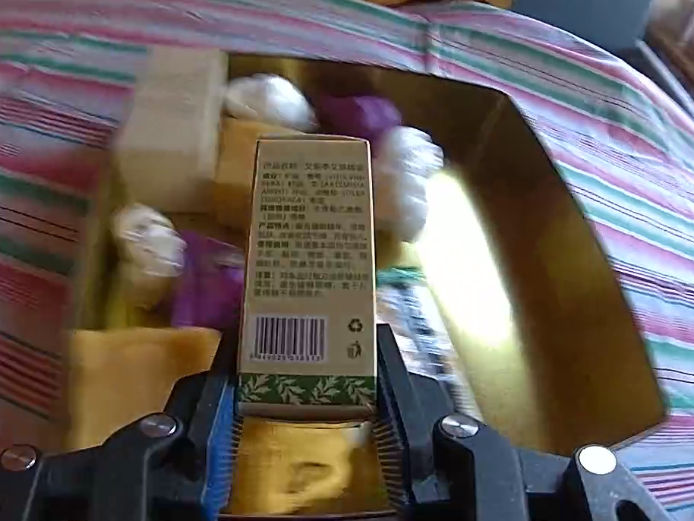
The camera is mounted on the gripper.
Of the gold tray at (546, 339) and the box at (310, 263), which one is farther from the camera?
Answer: The gold tray
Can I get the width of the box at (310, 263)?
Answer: Approximately 3.0 centimeters
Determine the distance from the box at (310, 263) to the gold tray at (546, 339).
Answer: Approximately 21.1 centimeters
